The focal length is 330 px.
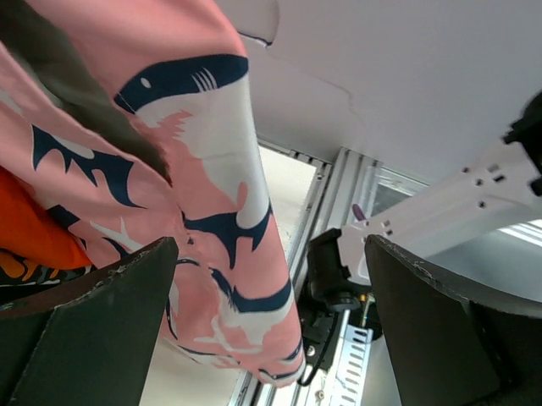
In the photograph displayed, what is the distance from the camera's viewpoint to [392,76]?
1.685 feet

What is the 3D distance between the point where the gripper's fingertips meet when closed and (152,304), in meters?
0.054

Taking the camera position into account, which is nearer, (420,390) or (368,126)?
(420,390)

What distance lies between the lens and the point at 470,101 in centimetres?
49.8

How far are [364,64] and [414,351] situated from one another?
50.3cm

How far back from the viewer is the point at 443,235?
0.278m

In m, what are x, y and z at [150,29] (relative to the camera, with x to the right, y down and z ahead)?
(-0.040, -0.059, 0.113)

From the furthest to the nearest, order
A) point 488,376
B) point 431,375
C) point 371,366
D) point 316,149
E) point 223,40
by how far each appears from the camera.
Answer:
point 316,149 > point 371,366 > point 223,40 > point 431,375 > point 488,376

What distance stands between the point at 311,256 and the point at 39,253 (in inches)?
11.25

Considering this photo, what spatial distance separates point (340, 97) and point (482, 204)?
369mm

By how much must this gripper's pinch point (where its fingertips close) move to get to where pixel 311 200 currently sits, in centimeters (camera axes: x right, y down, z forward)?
(7.8, -2.1, 44.0)

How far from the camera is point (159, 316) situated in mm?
128

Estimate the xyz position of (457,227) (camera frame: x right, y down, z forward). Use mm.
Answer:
(156, 21, 267)

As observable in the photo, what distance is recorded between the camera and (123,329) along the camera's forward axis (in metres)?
0.098

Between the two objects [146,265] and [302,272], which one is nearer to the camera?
[146,265]

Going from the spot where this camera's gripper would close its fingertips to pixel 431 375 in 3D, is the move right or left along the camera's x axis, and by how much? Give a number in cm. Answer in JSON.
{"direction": "right", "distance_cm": 4.7}

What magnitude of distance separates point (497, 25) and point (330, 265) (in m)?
0.378

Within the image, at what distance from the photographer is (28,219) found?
0.976ft

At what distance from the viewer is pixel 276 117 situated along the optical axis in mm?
647

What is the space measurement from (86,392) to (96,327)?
15mm

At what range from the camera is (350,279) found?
1.128 ft

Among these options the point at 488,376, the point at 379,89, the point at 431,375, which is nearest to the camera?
the point at 488,376

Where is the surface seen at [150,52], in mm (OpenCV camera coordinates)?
(-42, -53, 117)

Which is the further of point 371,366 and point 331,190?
point 331,190

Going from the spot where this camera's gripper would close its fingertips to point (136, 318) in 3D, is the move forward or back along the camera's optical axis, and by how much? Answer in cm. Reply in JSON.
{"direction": "back", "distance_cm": 4.2}

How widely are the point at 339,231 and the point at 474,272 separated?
34.0 centimetres

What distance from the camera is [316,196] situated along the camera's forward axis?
23.46 inches
